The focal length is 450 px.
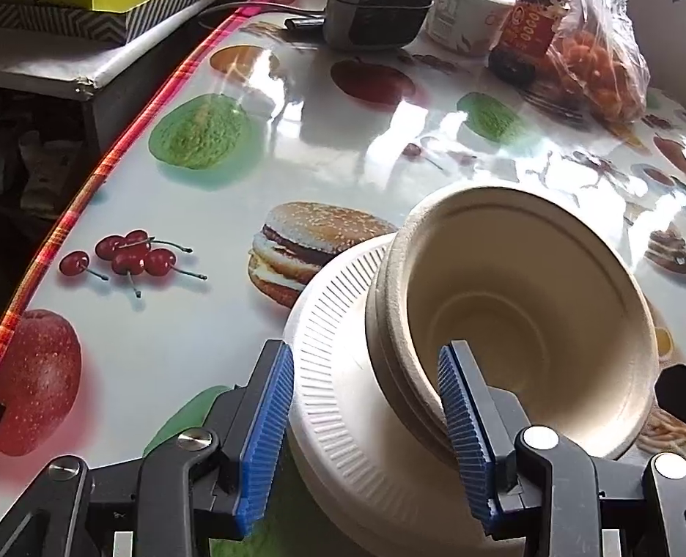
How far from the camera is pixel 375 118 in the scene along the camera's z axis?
358mm

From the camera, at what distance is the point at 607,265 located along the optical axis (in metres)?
0.191

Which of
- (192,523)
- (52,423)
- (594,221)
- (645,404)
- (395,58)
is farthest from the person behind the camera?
(395,58)

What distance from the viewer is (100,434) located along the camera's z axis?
0.177 m

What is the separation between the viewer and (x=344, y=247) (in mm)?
269

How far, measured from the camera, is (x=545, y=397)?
19.2cm

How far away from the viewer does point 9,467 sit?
154mm

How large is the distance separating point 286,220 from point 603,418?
0.205m

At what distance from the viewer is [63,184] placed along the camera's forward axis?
52.8cm

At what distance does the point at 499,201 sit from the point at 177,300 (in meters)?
0.168

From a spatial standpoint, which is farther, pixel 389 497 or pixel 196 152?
pixel 196 152

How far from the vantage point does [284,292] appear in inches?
9.55

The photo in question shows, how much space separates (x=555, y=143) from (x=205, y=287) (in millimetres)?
358

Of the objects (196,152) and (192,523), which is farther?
(196,152)

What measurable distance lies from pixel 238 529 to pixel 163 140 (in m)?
0.284

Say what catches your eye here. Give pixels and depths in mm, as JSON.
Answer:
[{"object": "printed hamburger", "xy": [314, 245], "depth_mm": 266}]

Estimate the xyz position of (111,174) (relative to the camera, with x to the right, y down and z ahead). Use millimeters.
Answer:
(-155, -66, 266)

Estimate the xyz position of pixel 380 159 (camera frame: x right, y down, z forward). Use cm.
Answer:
(2.7, -8.8, 32.5)
